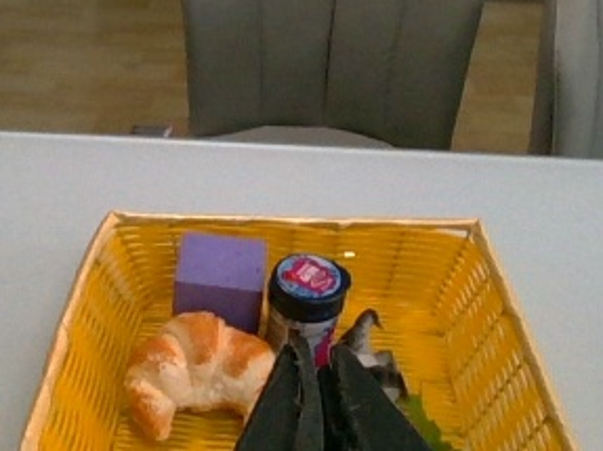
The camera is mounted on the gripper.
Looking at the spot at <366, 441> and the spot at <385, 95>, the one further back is the spot at <385, 95>.
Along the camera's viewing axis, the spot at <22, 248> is 27.3 in out.
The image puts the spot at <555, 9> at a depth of 40.8 in.
